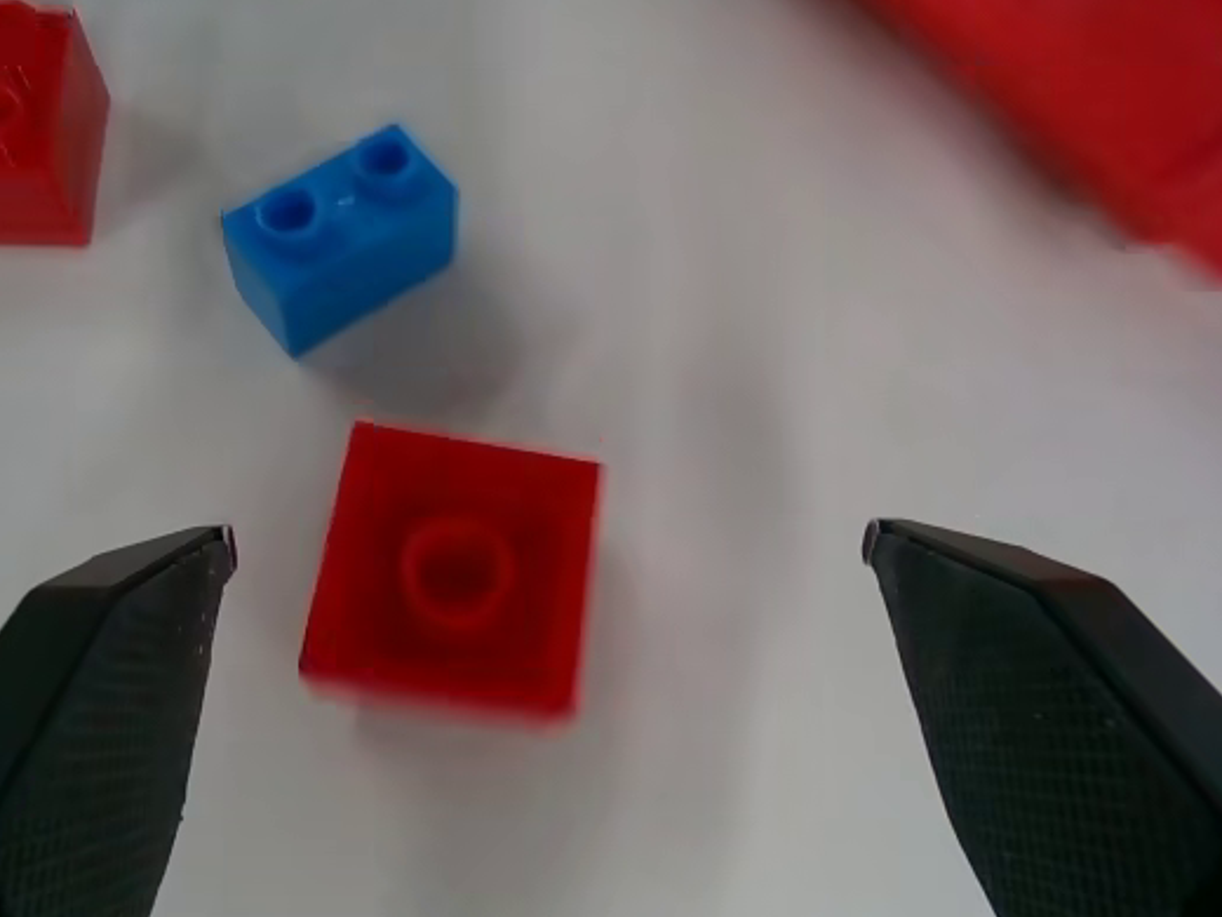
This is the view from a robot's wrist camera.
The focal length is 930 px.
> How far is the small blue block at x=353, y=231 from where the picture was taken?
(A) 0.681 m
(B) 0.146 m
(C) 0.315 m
B
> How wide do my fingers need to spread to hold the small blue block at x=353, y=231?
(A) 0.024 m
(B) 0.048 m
A
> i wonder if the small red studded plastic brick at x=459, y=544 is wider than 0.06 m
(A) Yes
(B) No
B
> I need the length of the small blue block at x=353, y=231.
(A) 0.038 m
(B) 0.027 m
A
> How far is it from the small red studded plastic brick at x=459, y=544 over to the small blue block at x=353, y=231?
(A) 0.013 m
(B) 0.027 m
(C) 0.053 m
C
